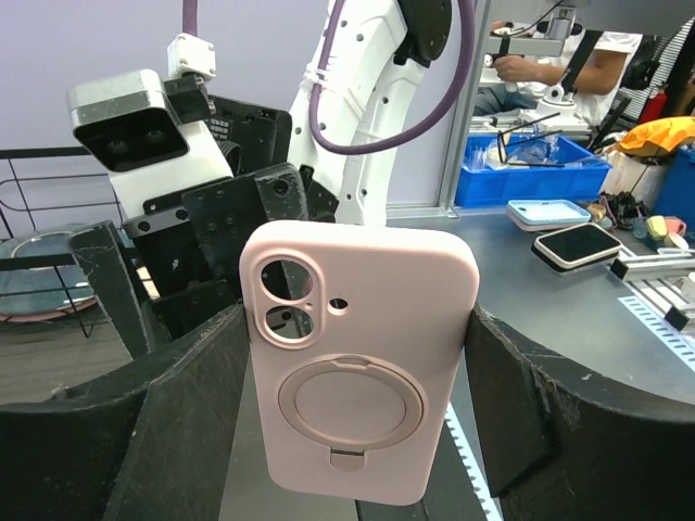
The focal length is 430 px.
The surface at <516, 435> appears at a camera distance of 4 inches.
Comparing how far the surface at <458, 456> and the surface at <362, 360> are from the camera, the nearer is the surface at <362, 360>.
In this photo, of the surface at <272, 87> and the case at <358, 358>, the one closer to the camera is the case at <358, 358>.
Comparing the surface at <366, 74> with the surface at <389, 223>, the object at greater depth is the surface at <389, 223>.
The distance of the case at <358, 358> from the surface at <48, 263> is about 17 inches.
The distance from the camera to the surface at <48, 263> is 17 inches.
